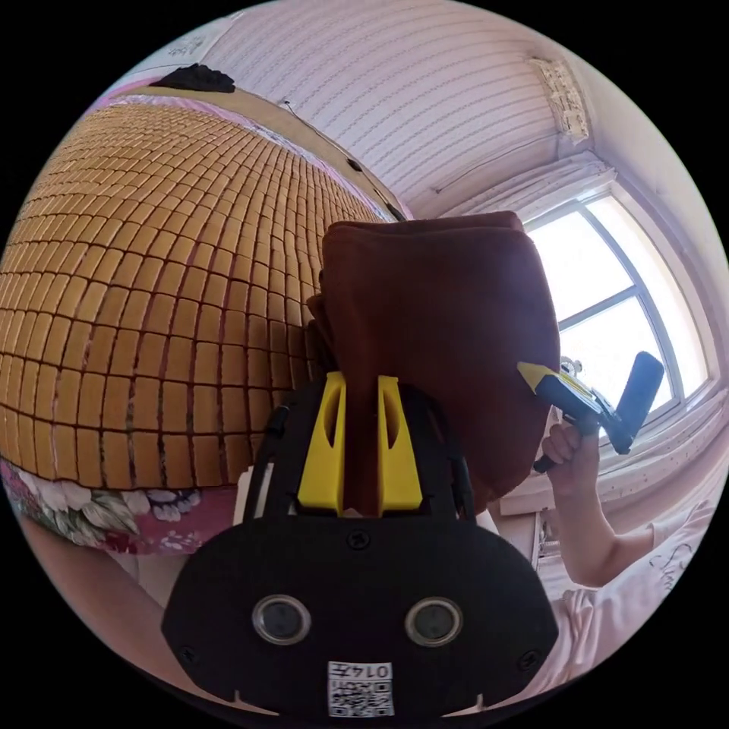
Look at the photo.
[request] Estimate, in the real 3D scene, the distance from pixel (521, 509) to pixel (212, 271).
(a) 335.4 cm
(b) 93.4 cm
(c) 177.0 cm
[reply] c
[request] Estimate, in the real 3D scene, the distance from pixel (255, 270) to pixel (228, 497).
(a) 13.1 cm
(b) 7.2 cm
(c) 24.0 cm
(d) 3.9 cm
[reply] c
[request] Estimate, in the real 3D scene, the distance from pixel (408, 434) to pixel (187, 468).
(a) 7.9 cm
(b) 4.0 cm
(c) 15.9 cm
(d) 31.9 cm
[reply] c
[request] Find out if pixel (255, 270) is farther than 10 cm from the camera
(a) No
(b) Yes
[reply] b
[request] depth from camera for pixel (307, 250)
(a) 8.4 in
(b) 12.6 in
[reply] b
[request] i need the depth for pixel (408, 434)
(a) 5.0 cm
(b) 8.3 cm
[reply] b
